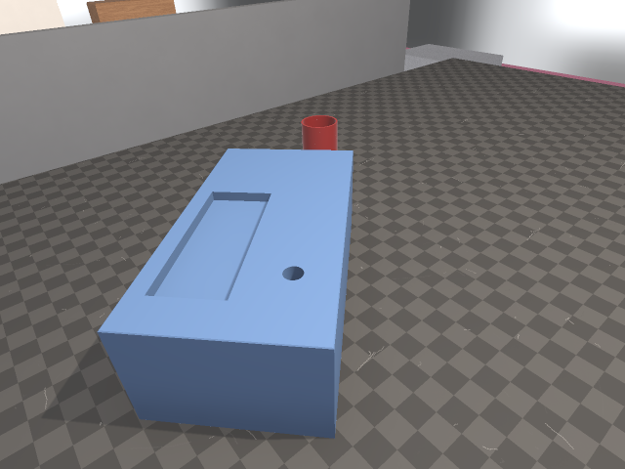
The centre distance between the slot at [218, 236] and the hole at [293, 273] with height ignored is 59 millimetres.
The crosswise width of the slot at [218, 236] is 43 millimetres.
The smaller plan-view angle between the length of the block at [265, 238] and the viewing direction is 8°.
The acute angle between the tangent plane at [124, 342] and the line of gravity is 0°.
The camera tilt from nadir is 55°.
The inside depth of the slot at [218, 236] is 7 millimetres.
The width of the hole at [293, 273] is 12 millimetres.
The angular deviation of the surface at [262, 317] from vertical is 90°.
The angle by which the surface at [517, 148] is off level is 0°.
